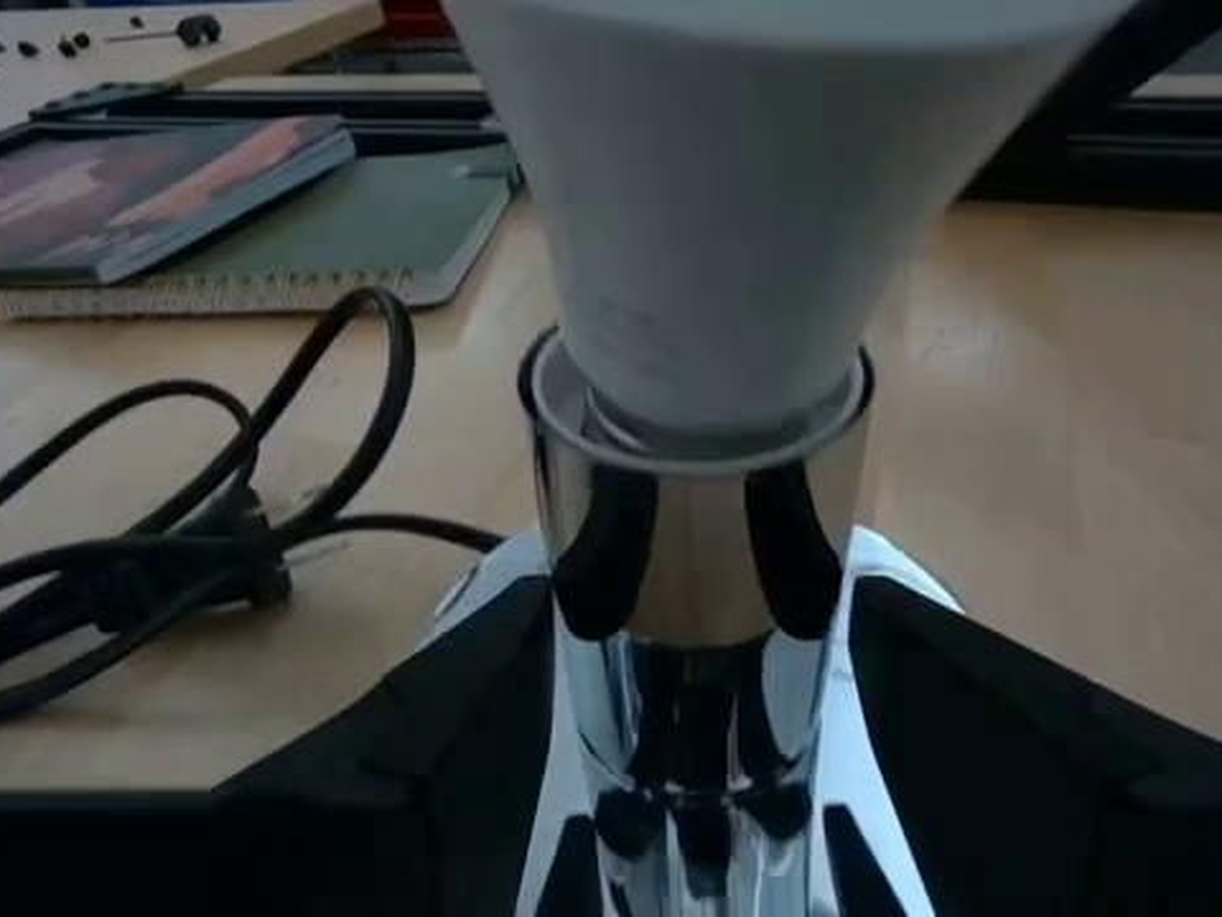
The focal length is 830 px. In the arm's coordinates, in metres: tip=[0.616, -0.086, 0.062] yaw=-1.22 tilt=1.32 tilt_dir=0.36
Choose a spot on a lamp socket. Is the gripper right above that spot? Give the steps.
Lamp socket: pixel (696, 587)
Spot straight below the gripper: (696, 807)
Offset right in the picture ≈ -0.003 m
Offset up in the picture ≈ -0.019 m (as if seen from straight overhead; perspective puts the point's pixel above the landing spot)
Picture right, in the arm's axes = (cos(yaw), sin(yaw)) = (cos(-1.22), sin(-1.22)) = (0.344, -0.939)
Picture up, in the arm's axes = (-sin(yaw), cos(yaw)) = (0.939, 0.344)
Move = offset right × picture right + offset up × picture up = -0.003 × (0.344, -0.939) + (-0.019) × (0.939, 0.344) = (-0.019, -0.004) m
New position = tip + move = (0.616, -0.086) + (-0.019, -0.004) = (0.597, -0.090) m
Distance to move = √((-0.019)² + (-0.004)²) = 0.019 m
Lined up (within 0.02 m)? 0.019 < 0.02, so yes
